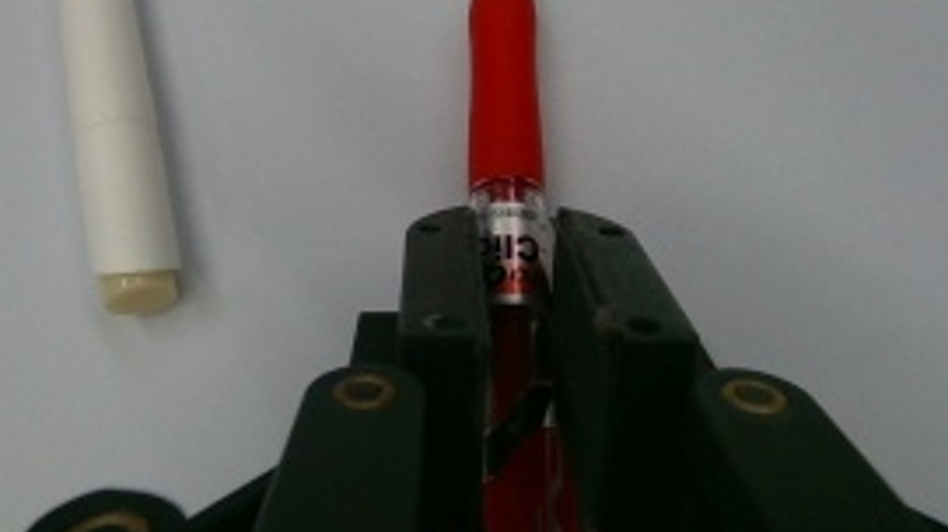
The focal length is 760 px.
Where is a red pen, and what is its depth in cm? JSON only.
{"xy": [501, 57], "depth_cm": 11.0}
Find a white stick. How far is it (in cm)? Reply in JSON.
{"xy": [103, 57], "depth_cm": 12.9}
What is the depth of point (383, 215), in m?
0.123
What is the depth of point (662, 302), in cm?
7.4
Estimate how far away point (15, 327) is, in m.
0.117
